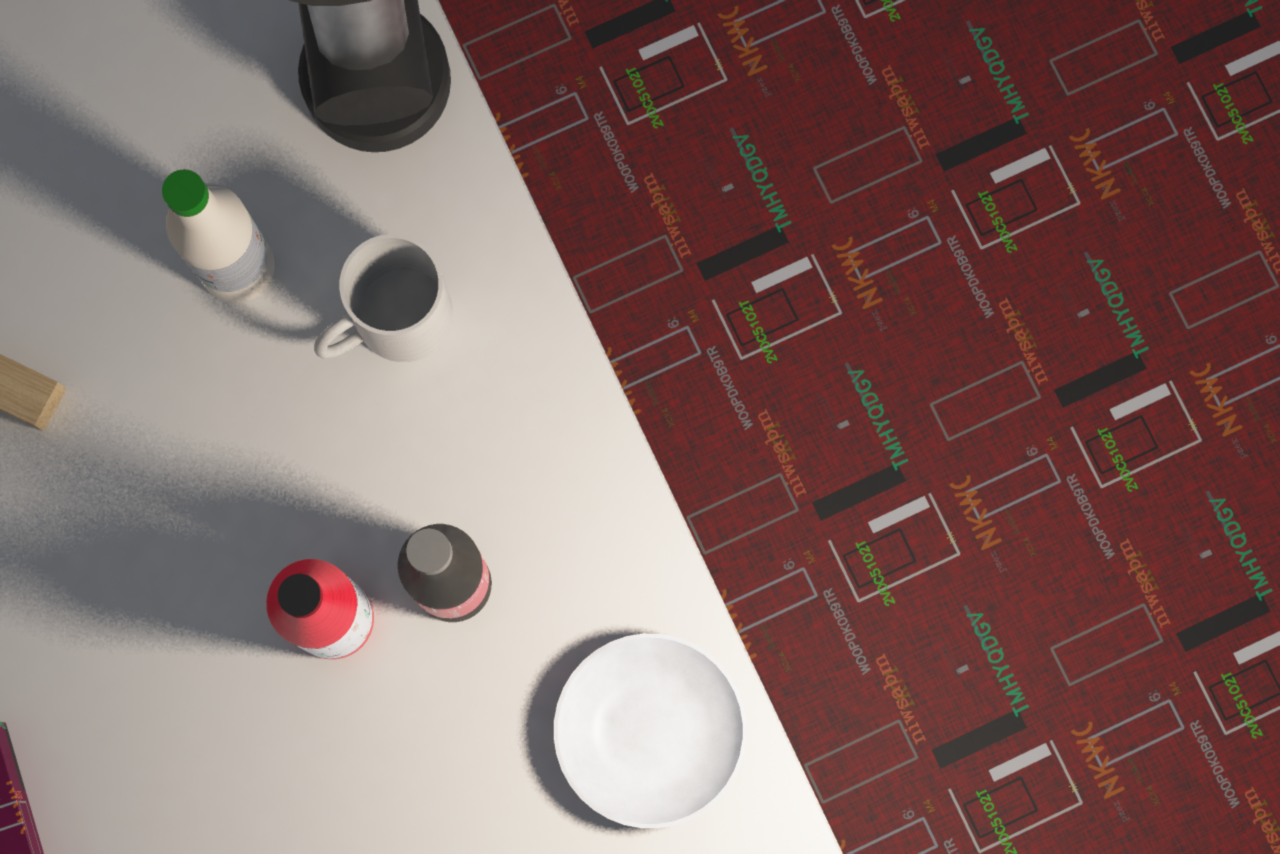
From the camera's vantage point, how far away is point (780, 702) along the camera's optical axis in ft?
8.053

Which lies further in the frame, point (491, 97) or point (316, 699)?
point (491, 97)

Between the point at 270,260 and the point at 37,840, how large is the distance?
0.478 meters

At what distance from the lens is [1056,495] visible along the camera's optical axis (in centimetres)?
249.0

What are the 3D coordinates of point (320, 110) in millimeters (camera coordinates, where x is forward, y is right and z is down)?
(1816, -242, -239)

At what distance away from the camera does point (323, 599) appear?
1.686 meters

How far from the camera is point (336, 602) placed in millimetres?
1701

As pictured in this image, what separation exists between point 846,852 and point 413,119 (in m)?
0.948

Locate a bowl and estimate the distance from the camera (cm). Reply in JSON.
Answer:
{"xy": [650, 730], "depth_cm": 183.9}

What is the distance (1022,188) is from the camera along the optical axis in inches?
100.15

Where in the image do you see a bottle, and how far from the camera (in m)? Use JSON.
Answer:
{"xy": [216, 237], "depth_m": 1.737}

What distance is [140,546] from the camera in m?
1.864

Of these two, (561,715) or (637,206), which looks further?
(637,206)

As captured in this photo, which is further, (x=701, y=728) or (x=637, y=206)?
(x=637, y=206)

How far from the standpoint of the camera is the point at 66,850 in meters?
1.826

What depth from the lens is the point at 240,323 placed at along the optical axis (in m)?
1.893

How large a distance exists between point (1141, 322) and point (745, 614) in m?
0.518

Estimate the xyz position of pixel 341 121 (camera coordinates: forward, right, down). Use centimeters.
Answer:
(185.1, -23.0, -23.5)

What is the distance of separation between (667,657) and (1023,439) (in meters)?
0.781
